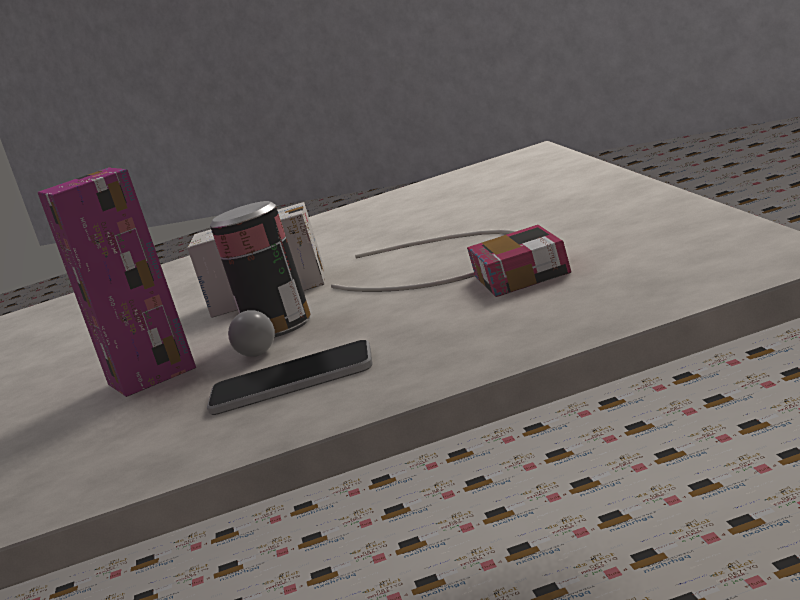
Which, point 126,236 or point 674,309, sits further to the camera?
point 126,236

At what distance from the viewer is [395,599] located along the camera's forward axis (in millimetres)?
2051

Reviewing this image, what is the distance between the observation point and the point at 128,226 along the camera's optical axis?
1215 mm

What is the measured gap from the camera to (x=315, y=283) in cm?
143.0

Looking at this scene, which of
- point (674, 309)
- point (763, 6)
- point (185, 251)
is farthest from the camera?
point (185, 251)

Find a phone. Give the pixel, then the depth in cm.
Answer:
[290, 377], 111.4 cm

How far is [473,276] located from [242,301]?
0.223 meters

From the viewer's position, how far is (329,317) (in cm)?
129.6

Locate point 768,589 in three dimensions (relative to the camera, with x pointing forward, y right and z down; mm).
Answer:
(1776, 491, 386)

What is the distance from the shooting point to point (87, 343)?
149.0cm

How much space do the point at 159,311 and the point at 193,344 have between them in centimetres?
11.7

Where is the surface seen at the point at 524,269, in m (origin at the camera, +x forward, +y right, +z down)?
(1.194, 0.111, -0.027)

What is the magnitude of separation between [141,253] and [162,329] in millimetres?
74

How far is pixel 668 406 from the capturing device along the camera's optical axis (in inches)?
96.95

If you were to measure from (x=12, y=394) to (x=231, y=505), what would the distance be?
48.5 centimetres

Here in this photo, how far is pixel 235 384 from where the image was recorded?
44.91 inches

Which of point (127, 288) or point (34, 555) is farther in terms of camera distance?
point (127, 288)

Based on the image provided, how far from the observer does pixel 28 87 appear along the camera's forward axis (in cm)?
635.9
